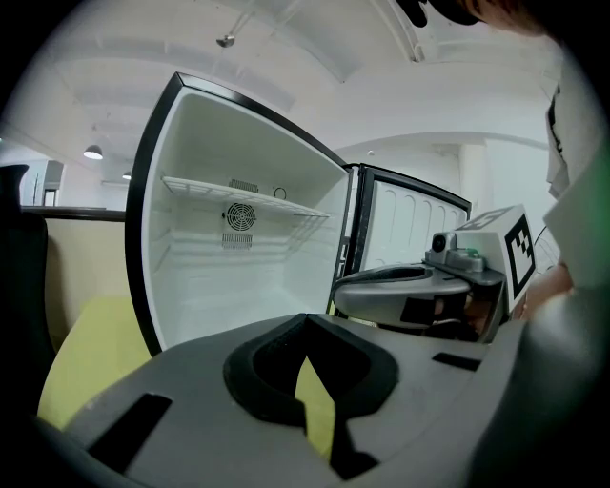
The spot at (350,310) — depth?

approx. 9.7 centimetres

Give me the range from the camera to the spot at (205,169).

approx. 28.1 centimetres

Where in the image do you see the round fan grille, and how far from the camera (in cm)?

(238,216), 35.8 centimetres

